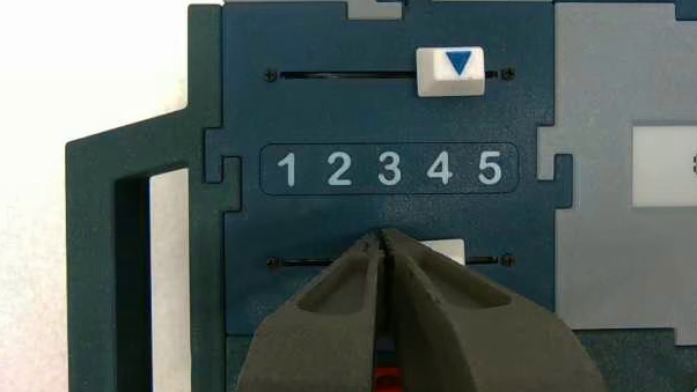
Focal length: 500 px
Q1. Estimate the top slider at x=450, y=72's real width, not how big it looks in the image. Answer in centimeters. A rough figure will do. Number only.
A1. 2

Q2. What's the distance from my viewpoint to the top slider at x=450, y=72? Answer in centimeters. A rough figure will do. Number only.
A2. 14

